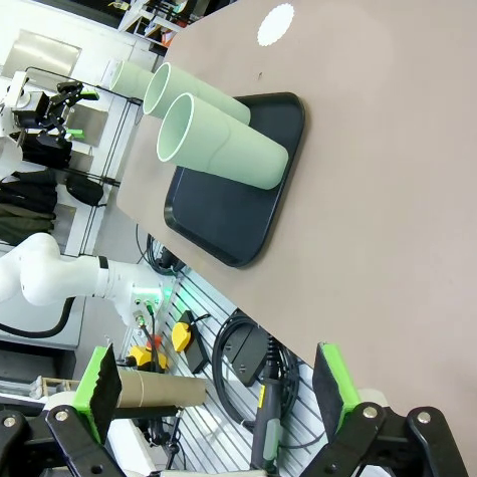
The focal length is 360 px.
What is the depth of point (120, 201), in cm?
108.2
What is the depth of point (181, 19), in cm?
275.5
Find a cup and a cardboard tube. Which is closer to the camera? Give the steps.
Cup: pixel (201, 140), depth ≈ 39.1 cm
Cardboard tube: pixel (146, 389), depth ≈ 69.0 cm
Compare the depths: 39.1 < 69.0
Answer: cup
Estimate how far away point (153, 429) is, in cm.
85.7
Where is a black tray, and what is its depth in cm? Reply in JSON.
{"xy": [223, 215], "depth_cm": 57.9}
